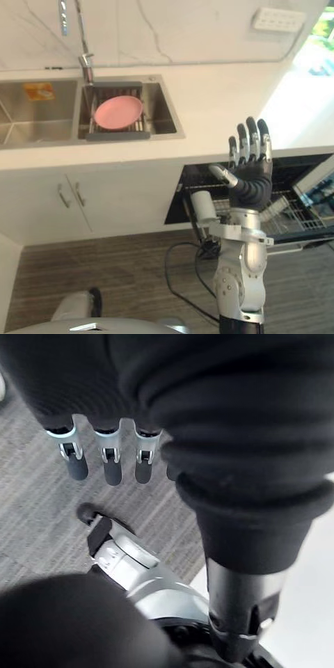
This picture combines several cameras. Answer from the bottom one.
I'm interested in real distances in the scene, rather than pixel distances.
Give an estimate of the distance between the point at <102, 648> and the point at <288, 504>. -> approx 73 mm
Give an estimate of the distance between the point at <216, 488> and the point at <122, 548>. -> approx 240 mm
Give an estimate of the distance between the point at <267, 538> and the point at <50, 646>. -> approx 65 mm
